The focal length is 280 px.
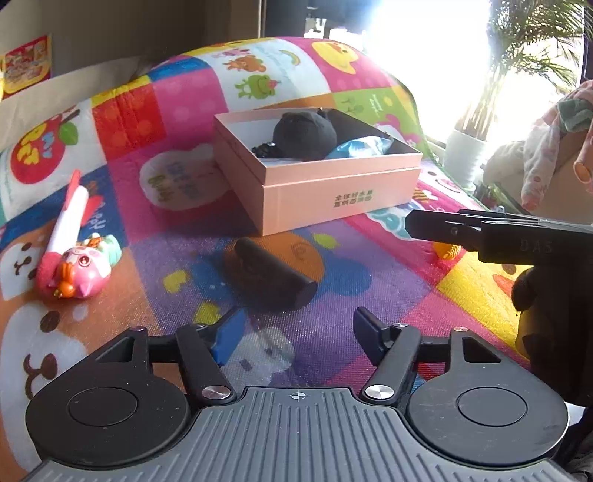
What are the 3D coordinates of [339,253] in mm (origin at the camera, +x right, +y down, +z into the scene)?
(37, 8, 243)

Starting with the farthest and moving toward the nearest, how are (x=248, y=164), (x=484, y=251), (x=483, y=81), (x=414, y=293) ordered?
(x=483, y=81) → (x=248, y=164) → (x=414, y=293) → (x=484, y=251)

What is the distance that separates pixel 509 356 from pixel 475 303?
2.34 inches

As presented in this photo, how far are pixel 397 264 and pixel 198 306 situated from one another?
17.0 centimetres

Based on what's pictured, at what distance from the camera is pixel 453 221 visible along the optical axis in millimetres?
143

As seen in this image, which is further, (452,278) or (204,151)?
(204,151)

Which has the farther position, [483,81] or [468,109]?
[468,109]

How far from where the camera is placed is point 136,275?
0.652ft

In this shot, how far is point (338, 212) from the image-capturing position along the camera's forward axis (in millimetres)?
277

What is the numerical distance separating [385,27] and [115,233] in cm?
192.8

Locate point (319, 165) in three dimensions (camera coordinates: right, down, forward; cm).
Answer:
(1.9, -6.8, 23.2)

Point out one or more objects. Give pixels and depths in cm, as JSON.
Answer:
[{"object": "mat", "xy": [334, 259], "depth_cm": 23.6}, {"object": "pink box", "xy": [334, 185], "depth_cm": 25.0}, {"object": "black cylinder", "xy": [272, 274], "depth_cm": 19.0}, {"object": "pig toy", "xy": [80, 270], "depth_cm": 15.1}]

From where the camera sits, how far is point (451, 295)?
0.693 ft

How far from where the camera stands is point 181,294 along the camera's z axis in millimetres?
190

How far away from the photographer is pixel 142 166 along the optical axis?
0.335 m

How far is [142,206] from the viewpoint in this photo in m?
0.279

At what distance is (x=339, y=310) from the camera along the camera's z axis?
0.193m

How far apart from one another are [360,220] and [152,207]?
22.7cm
